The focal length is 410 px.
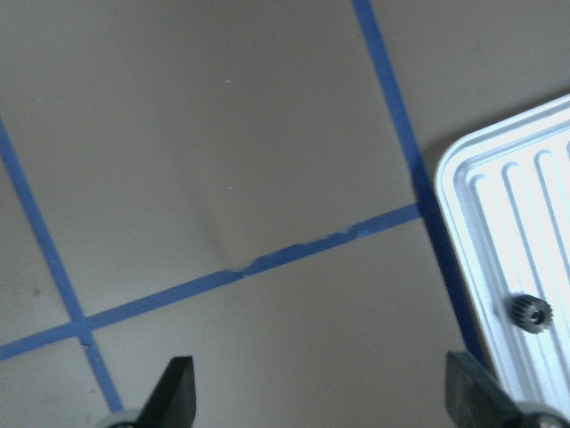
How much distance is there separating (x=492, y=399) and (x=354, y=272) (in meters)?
0.153

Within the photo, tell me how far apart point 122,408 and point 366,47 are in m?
0.285

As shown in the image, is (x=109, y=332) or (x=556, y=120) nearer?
(x=556, y=120)

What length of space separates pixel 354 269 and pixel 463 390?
0.448ft

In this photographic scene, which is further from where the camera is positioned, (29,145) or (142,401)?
(142,401)

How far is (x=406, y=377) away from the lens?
27.3 centimetres

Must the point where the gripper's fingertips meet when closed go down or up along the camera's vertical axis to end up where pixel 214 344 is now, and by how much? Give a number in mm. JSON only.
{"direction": "down", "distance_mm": 29}

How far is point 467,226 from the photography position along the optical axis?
0.257 m

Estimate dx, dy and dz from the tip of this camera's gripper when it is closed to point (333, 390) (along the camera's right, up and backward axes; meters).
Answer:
(0.019, -0.060, -0.116)

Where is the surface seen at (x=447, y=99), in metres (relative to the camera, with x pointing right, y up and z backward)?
(0.096, 0.069, -0.248)

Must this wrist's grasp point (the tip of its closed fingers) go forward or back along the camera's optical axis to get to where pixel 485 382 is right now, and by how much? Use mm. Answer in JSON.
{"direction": "back", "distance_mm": 39}

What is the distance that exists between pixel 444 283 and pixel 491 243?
3.8 centimetres

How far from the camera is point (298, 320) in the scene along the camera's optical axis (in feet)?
0.887

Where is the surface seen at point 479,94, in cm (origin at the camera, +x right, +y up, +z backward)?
(11.5, 7.1, -24.7)

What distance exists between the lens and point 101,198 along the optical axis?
26.4 cm

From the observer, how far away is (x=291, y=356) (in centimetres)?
27.4

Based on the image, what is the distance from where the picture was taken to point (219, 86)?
0.252 m

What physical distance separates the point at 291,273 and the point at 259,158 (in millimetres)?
76

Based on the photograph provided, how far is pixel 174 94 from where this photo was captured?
0.254 meters

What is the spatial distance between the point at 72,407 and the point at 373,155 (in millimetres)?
265

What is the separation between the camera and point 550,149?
9.80 inches

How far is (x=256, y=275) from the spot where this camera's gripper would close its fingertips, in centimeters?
11.3

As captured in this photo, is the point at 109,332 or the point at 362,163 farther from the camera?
the point at 109,332

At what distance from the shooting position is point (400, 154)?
9.97 inches

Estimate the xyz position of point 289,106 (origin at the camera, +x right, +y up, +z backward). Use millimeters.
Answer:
(2, 65, -252)
